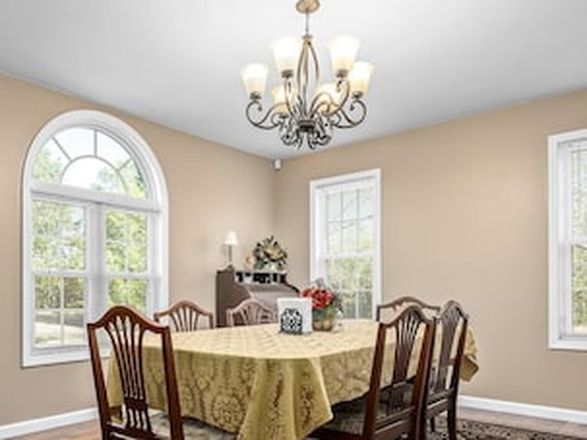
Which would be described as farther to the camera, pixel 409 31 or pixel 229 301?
pixel 229 301

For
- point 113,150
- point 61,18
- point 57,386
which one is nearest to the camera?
point 61,18

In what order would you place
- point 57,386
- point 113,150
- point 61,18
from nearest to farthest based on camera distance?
point 61,18, point 57,386, point 113,150

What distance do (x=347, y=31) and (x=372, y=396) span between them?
7.35 feet

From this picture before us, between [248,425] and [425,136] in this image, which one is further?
[425,136]

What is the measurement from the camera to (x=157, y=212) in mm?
4711

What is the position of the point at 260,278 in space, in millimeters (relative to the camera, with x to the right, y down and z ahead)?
(-376, 633, 5417)

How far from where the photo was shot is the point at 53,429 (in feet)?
11.7

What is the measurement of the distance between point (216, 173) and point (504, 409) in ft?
11.4

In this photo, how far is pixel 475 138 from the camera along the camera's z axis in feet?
16.3

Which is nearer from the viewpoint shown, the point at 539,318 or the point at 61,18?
the point at 61,18

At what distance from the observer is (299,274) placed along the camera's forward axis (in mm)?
5909

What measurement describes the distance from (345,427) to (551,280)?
2.97 metres

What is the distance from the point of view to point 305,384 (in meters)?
1.86

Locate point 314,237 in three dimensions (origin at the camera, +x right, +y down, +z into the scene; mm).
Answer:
(198, 223, 5832)

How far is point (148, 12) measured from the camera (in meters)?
3.02

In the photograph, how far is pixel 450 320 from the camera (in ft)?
8.56

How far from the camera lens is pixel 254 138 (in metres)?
5.39

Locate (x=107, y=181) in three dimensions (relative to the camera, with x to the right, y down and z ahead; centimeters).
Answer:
(-161, -32, 433)

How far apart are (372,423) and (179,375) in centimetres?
82

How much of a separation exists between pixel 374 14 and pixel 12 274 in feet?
9.68

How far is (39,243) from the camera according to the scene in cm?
381

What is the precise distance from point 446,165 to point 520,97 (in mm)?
786
